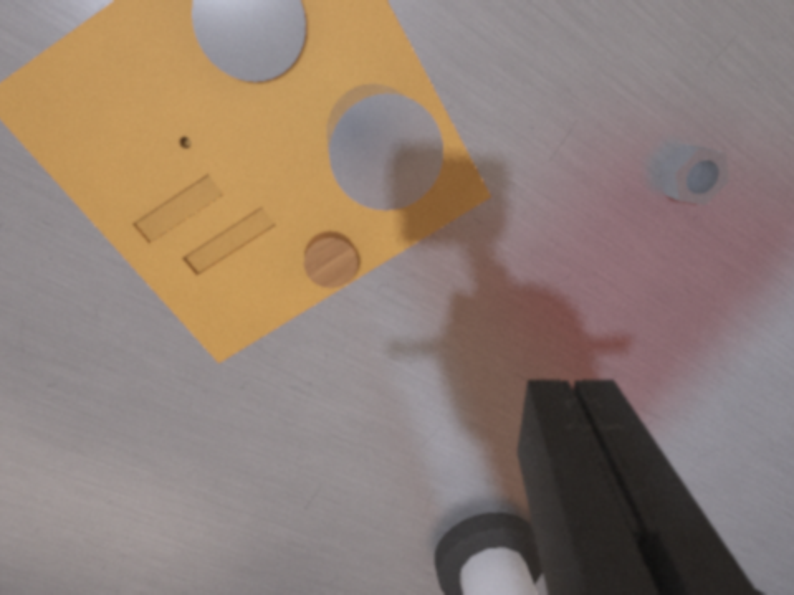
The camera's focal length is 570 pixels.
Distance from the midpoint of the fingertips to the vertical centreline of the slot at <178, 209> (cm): 12.5 cm
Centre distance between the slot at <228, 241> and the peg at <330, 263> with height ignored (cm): 6.0 cm
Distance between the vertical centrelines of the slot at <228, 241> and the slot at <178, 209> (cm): 3.3 cm
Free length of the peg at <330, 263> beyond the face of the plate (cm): 1.4 cm
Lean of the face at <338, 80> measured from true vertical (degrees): 90°
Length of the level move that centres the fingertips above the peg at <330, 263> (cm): 6.7 cm
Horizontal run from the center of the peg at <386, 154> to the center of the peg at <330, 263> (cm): 7.6 cm
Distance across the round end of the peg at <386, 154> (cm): 5.2 cm
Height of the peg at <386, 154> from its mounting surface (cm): 6.7 cm
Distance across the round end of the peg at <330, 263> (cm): 3.1 cm
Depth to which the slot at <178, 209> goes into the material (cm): 0.4 cm
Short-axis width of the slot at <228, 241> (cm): 1.4 cm
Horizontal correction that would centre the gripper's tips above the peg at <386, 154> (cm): 2.0 cm
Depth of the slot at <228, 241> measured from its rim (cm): 0.6 cm
